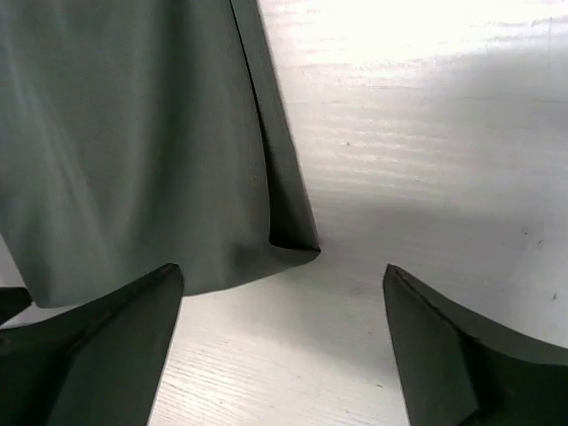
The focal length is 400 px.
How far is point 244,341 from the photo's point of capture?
8.71 inches

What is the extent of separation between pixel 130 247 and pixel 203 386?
0.339 feet

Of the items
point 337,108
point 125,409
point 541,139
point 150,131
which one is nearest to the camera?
point 125,409

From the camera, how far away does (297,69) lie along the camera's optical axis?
0.156 meters

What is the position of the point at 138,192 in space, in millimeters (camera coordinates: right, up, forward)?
(-73, 10, 201)

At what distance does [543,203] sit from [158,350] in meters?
0.140

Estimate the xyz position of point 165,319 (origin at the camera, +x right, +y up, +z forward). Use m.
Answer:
(-0.040, -0.036, 0.134)

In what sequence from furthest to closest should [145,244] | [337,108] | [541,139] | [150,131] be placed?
[145,244]
[150,131]
[337,108]
[541,139]

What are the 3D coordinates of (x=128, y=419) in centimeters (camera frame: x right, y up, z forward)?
(-4.2, -5.5, 10.5)

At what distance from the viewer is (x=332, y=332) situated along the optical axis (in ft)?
0.632

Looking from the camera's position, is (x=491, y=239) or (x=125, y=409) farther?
(x=491, y=239)

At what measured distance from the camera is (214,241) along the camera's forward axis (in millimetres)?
193

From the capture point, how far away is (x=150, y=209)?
0.662 feet

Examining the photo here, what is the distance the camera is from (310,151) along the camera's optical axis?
166mm

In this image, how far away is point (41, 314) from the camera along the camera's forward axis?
11.41 inches

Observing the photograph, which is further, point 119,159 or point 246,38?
point 119,159

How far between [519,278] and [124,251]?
194 millimetres

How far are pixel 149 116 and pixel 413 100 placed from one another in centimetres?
11.5

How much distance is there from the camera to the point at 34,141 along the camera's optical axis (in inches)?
8.92

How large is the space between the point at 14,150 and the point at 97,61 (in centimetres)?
9.5

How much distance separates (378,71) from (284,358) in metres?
0.152

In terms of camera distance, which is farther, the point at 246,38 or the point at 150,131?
the point at 150,131

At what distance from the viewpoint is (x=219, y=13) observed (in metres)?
0.154
